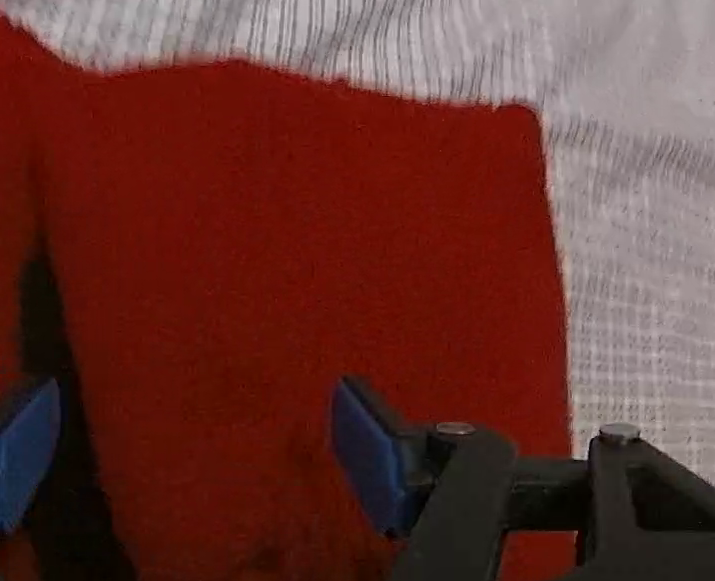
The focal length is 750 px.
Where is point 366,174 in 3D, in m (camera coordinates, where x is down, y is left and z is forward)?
(-0.043, -0.004, 0.279)

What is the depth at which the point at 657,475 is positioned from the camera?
0.311 feet

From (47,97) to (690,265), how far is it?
1.173 feet

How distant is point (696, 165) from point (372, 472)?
0.397 meters

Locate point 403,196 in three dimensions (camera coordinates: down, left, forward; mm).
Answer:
(-35, -18, 283)

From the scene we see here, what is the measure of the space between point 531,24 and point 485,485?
1.143 ft

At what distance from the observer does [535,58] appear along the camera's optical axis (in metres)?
0.379

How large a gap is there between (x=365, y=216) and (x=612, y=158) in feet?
0.614

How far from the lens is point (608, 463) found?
9.8 cm

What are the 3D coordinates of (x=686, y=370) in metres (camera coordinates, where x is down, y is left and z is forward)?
(0.047, -0.185, 0.387)

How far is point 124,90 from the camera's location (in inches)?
9.57

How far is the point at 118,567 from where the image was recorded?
0.207m

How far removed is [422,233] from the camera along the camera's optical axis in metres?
0.283

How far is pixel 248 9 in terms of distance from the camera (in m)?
0.304

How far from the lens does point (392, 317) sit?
0.863 feet

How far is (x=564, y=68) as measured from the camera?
0.388m

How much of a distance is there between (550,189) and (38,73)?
0.245m
